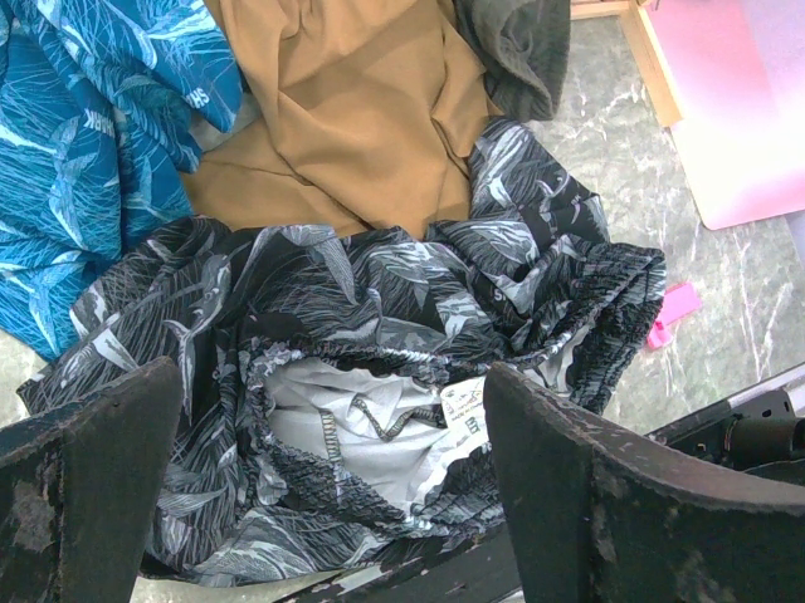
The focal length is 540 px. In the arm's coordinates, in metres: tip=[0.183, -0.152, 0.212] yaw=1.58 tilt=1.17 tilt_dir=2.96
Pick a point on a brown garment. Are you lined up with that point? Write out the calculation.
Brown garment: pixel (364, 69)
Going straight down, the gripper lands at: (227, 399)
Offset right in the image ≈ 0.077 m
Offset up in the image ≈ 0.223 m
Image right, in the arm's axes = (cos(yaw), sin(yaw)) = (cos(1.58), sin(1.58)) = (-0.009, 1.000)
Image up, in the arm's axes = (-sin(yaw), cos(yaw)) = (-1.000, -0.009)
Move = offset right × image right + offset up × image up = 0.077 × (-0.009, 1.000) + 0.223 × (-1.000, -0.009) = (-0.224, 0.075) m
Target = tip + move = (0.183, -0.152) + (-0.224, 0.075) = (-0.041, -0.077) m
Length of the move = √((-0.224)² + 0.075²) = 0.236 m
Lined up (within 0.02 m)? 0.236 ≥ 0.02, so no
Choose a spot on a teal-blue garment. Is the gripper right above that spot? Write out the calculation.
Teal-blue garment: pixel (55, 150)
Going straight down, the gripper lands at: (227, 399)
Offset right in the image ≈ -0.094 m
Offset up in the image ≈ 0.121 m
Image right, in the arm's axes = (cos(yaw), sin(yaw)) = (cos(1.58), sin(1.58)) = (-0.009, 1.000)
Image up, in the arm's axes = (-sin(yaw), cos(yaw)) = (-1.000, -0.009)
Move = offset right × image right + offset up × image up = -0.094 × (-0.009, 1.000) + 0.121 × (-1.000, -0.009) = (-0.120, -0.095) m
Target = tip + move = (0.183, -0.152) + (-0.120, -0.095) = (0.063, -0.247) m
Length of the move = √((-0.120)² + (-0.095)²) = 0.153 m
Lined up (within 0.02 m)? 0.153 ≥ 0.02, so no
